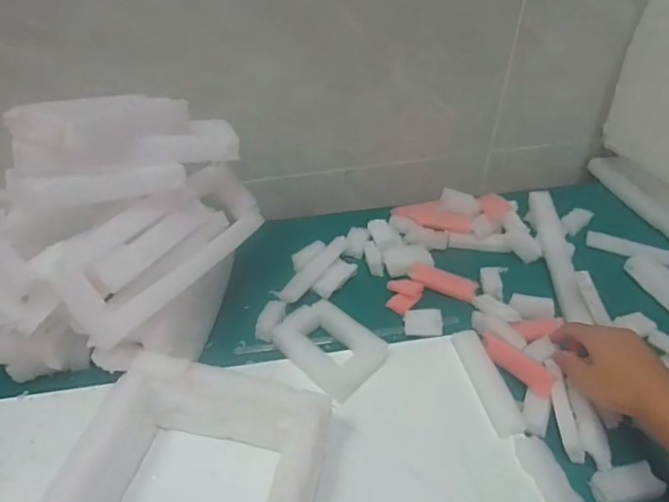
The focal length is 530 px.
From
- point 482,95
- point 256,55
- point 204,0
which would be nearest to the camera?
point 204,0

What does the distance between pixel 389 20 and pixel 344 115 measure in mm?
145

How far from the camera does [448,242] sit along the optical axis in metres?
0.748

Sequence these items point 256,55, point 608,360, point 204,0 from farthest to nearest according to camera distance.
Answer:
point 256,55
point 204,0
point 608,360

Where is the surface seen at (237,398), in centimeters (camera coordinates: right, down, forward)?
(-8.8, 13.3, 47.6)

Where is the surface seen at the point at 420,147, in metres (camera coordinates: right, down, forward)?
(0.132, -0.159, 0.817)

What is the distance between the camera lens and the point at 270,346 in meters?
0.617

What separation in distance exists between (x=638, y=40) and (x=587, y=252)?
1.035ft

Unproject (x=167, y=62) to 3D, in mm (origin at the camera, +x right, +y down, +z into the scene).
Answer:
(-214, -242, 669)

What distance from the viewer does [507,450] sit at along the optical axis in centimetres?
51.3

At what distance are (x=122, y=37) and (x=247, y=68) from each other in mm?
161

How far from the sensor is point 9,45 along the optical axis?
609 millimetres

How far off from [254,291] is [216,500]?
27.0 cm

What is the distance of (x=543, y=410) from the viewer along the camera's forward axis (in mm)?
537

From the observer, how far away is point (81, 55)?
63.7 centimetres

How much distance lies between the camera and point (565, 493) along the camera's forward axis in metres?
0.479

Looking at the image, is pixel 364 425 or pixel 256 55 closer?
pixel 364 425

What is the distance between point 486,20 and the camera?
0.728 meters

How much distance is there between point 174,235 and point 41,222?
12.4 centimetres

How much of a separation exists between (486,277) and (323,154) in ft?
1.016

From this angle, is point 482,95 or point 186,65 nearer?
point 186,65

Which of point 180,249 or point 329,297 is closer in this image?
point 180,249

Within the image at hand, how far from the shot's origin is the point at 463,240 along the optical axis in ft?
2.452
